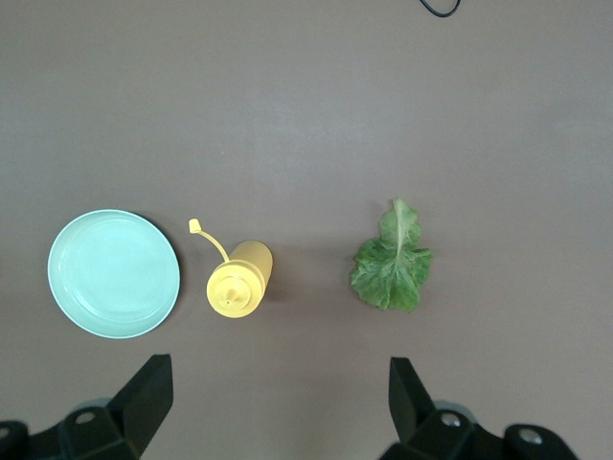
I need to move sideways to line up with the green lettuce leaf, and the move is 14 centimeters to the right.
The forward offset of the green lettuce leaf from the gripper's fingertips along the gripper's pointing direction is 39 centimeters.
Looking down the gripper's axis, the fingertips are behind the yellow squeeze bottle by 23 centimeters.
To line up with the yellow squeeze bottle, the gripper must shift left.
